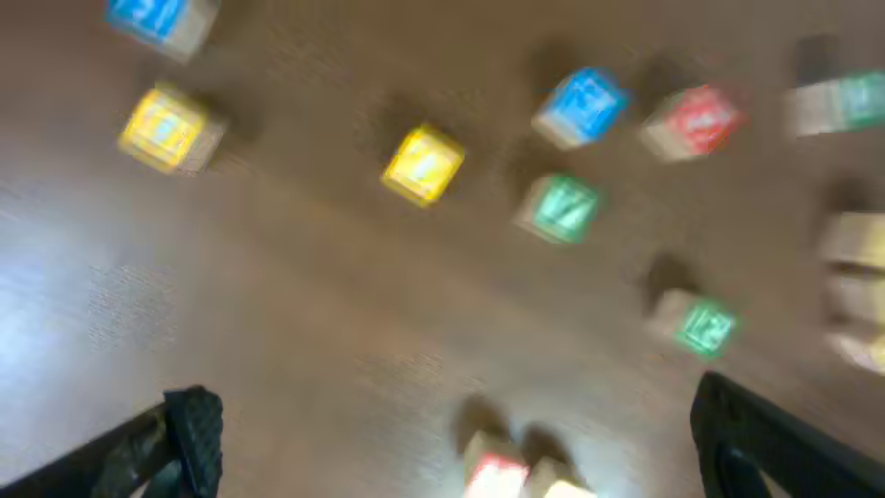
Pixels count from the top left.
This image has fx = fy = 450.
Measured horizontally, which is nearer the right border of the photo: the yellow cube at column 429, row 159 or the blue block at column 148, row 26? Answer: the yellow cube
Would a small move of the gripper to the camera's right take it farther from the blue block at column 148, row 26? Answer: yes
